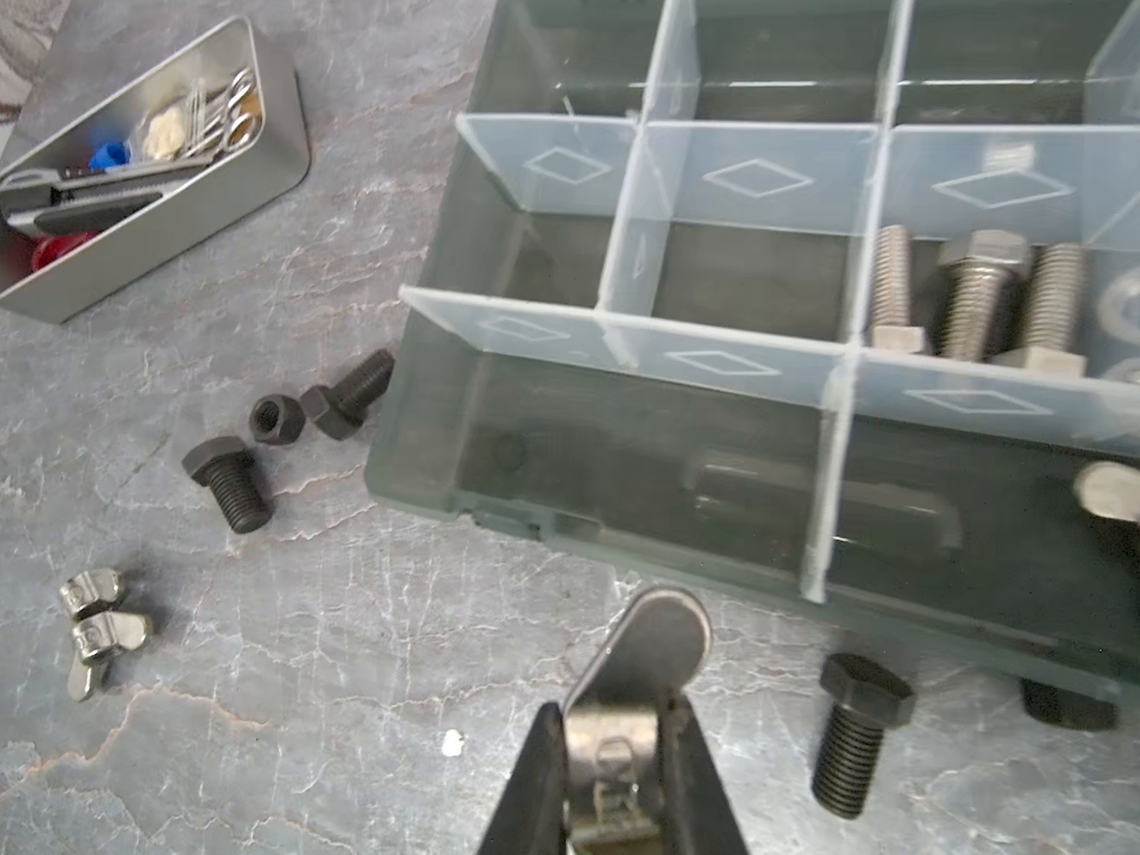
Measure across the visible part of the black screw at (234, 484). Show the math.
True size: about 4.4 cm
Endpoints: (203, 442), (264, 524)
Size in pixels = sqrt((264 - 203)^2 + (524 - 442)^2) = 102 px
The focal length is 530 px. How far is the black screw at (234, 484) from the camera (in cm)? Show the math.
Distance from the camera = focal length * true size / size in pixels = 530 * 4.4 / 102 = 22.9 cm
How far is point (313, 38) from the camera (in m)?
0.312
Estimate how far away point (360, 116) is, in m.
0.289
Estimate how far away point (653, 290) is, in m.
0.213
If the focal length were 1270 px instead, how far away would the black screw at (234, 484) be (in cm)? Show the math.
Distance from the camera = focal length * true size / size in pixels = 1270 * 4.4 / 102 = 54.8 cm
